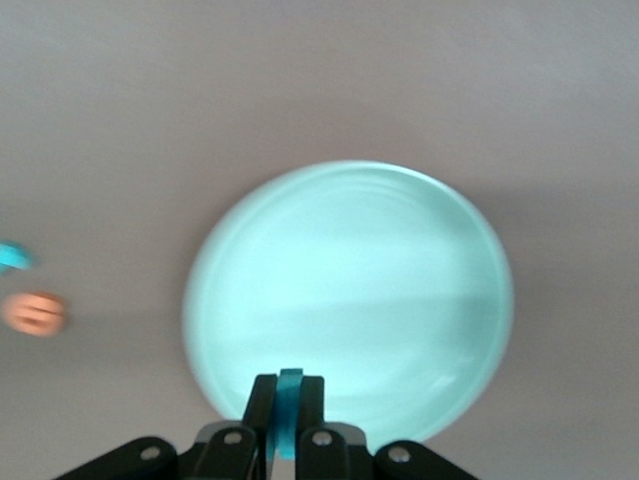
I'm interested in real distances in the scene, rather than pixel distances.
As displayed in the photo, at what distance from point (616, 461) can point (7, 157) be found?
19.14 inches

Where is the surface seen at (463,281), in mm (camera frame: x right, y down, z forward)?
(96, 28, 310)

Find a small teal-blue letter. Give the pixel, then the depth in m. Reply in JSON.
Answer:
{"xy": [289, 409], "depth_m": 0.144}

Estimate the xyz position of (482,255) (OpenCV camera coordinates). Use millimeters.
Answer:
(104, 10, 296)

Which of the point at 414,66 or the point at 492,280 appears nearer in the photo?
the point at 414,66

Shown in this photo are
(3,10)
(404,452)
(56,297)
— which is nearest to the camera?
(404,452)

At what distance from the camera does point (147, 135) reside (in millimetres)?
269

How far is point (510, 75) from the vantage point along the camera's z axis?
286 millimetres

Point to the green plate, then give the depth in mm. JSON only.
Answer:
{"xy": [356, 292], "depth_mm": 307}

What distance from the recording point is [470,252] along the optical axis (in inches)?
11.78

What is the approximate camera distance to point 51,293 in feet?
0.94

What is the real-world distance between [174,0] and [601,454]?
445 millimetres

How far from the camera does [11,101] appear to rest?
25.6 centimetres

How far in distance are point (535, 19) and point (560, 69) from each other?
3.4 cm

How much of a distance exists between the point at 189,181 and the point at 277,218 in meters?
0.06

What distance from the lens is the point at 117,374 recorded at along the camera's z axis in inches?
11.94

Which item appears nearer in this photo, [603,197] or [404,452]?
[404,452]

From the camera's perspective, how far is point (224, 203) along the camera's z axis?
0.933 ft

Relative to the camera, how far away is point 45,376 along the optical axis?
29.8cm
